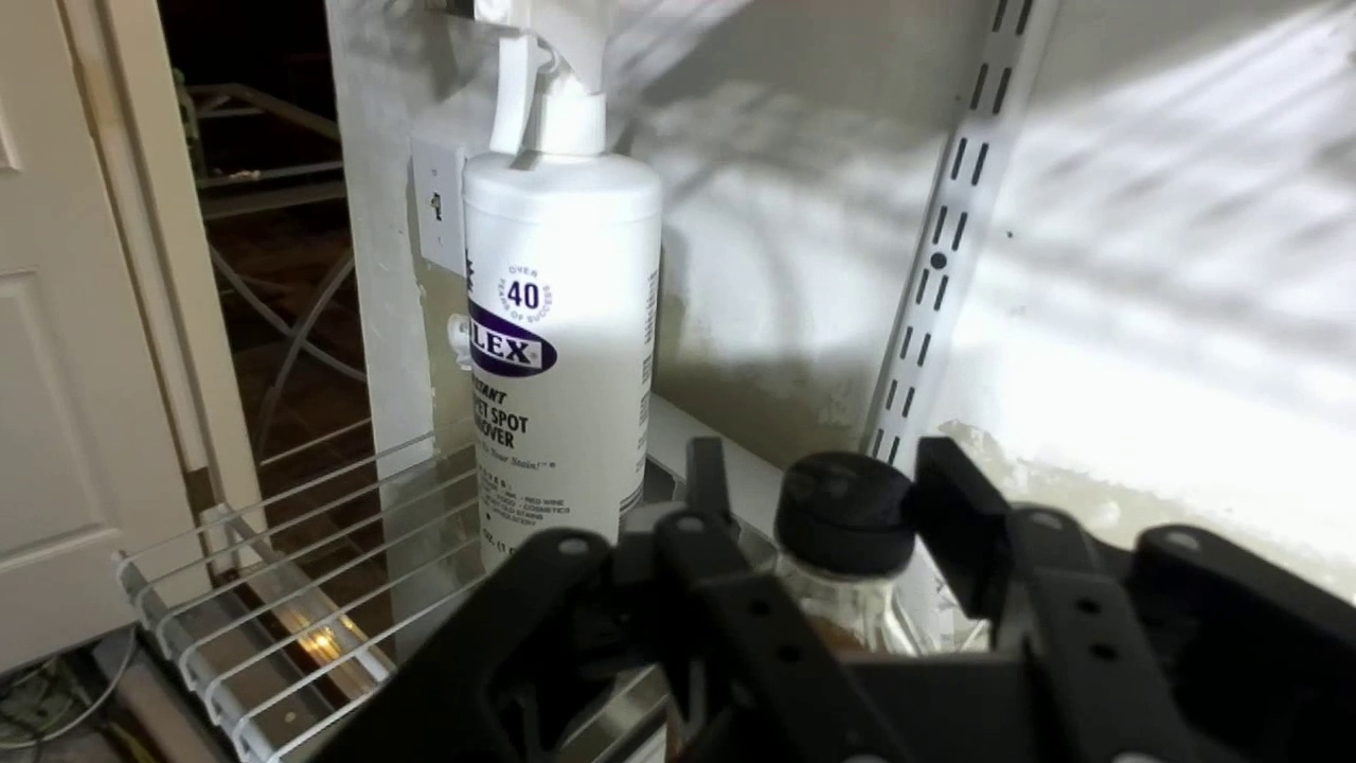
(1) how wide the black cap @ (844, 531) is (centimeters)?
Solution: approx. 2.6 cm
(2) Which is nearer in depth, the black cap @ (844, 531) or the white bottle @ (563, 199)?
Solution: the black cap
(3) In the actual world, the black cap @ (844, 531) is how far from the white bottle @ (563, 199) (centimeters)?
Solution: approx. 17.1 cm
